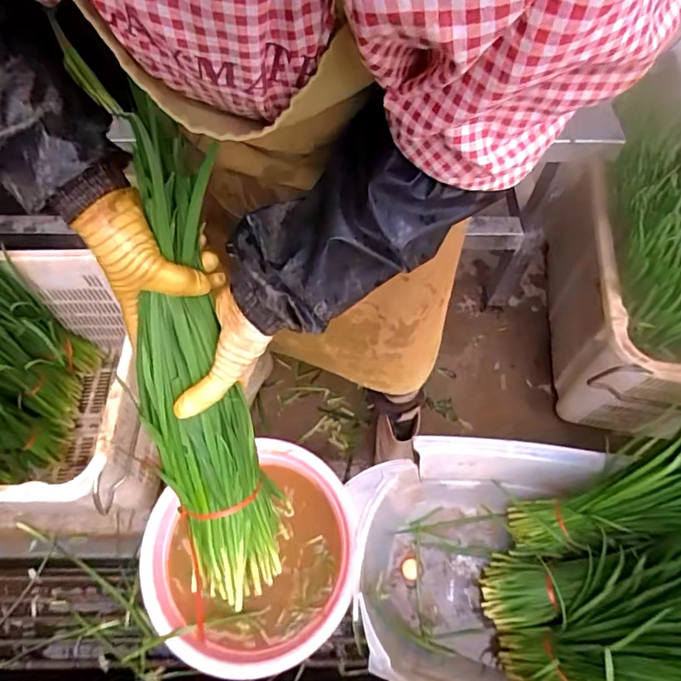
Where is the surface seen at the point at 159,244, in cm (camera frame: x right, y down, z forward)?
(-15.5, -8.2, 39.3)

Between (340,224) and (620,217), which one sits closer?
(340,224)

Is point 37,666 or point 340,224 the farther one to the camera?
point 37,666

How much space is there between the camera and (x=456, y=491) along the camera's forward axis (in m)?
1.00

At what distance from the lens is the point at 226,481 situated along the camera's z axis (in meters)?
0.46

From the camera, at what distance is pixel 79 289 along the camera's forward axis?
96.5cm

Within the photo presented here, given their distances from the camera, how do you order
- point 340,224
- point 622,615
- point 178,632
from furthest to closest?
1. point 178,632
2. point 622,615
3. point 340,224

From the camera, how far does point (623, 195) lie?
35.01 inches

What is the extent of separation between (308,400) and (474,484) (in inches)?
16.53

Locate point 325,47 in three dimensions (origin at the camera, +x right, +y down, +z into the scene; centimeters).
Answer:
(-0.7, -13.5, 21.1)

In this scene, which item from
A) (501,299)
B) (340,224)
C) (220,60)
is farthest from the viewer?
(501,299)

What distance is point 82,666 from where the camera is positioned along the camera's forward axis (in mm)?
878

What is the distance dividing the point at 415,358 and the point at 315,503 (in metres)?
0.41

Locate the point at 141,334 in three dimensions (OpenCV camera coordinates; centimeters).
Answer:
(-17.9, -0.5, 41.4)

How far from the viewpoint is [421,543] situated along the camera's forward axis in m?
0.96

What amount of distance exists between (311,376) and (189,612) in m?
0.55

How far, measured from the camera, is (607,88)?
21.7cm

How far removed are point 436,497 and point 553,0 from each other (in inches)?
38.22

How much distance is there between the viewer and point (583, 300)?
982 mm

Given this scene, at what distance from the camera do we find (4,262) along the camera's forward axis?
34.91 inches

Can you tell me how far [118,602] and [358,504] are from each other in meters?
0.54

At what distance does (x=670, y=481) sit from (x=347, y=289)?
0.72 m

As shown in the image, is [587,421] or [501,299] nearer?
[587,421]
